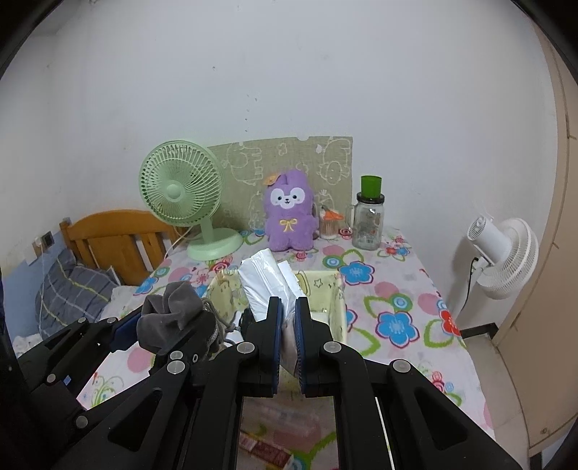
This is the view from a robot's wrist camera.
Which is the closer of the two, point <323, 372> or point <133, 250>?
Point <323, 372>
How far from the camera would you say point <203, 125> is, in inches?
About 22.2 inches
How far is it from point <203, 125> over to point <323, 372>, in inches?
About 27.4 inches
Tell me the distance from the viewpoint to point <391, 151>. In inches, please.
About 21.8 inches
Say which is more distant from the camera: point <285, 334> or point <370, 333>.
Point <370, 333>
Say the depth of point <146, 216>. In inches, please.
About 27.5 inches
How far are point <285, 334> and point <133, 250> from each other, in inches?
About 37.4 inches
